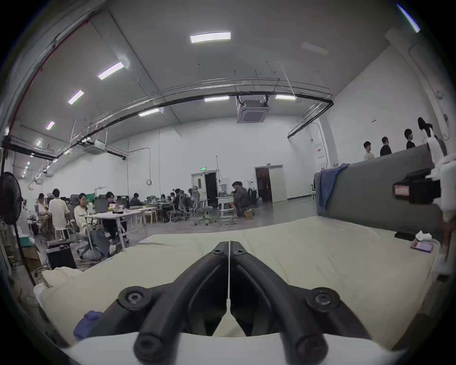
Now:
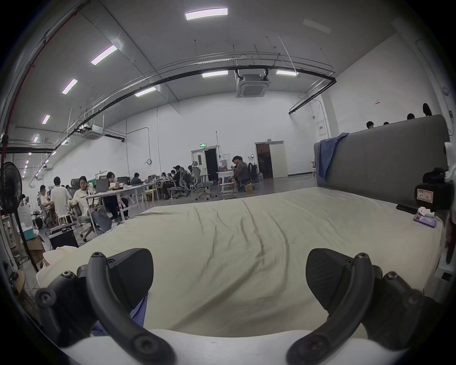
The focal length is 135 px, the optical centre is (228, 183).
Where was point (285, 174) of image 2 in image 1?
[284, 198]
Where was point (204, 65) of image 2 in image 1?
[206, 90]
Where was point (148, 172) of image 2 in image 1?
[148, 192]
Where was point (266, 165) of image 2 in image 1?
[265, 189]
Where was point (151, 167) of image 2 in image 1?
[150, 187]
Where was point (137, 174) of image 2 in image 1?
[136, 194]
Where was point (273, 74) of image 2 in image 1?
[272, 100]
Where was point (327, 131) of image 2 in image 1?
[325, 153]
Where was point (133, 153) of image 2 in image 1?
[134, 172]
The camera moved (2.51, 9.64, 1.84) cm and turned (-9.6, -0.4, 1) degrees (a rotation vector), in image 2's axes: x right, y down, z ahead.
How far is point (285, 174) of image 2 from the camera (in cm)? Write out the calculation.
In image 1: (284, 198)
Lens distortion: small
With the camera's turn undone = (284, 198) rotated by (9.6, 0.4, -1) degrees = (285, 174)
Disparity in x = 285 - 285 = 0 px, too small to triangulate
Depth by eye ≈ 727.4 cm
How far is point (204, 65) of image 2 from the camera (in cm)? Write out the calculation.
In image 1: (206, 90)
Lens distortion: too large to triangulate
Depth by eye ≈ 398.9 cm
